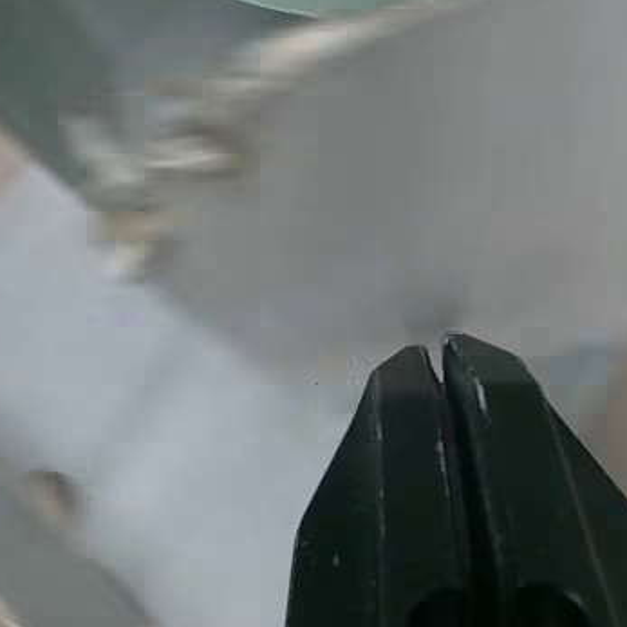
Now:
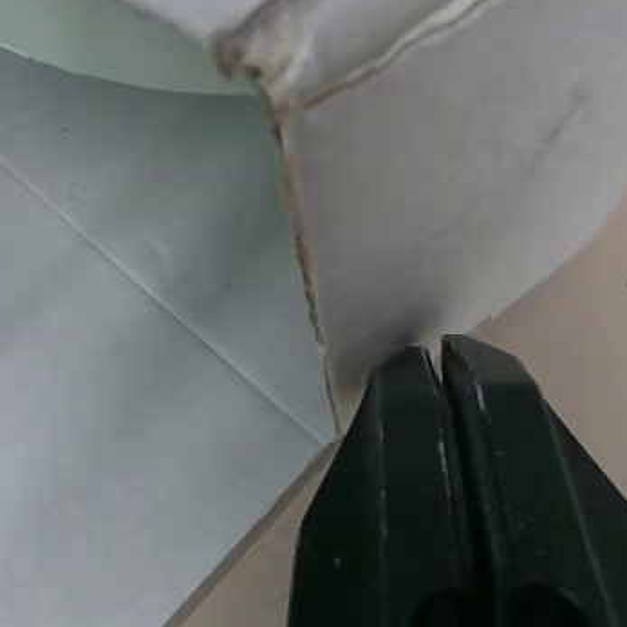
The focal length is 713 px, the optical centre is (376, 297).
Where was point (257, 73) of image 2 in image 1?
moved
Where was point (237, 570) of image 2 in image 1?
hidden
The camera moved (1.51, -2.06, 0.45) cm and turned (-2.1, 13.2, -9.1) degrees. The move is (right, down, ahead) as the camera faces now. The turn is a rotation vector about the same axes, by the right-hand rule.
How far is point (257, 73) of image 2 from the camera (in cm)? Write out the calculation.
In image 1: it moved, so can't triangulate
Depth by eye ≈ 5.5 cm
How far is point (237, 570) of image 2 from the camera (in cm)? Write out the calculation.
In image 1: hidden, so can't triangulate
Depth by eye ≈ 11.7 cm
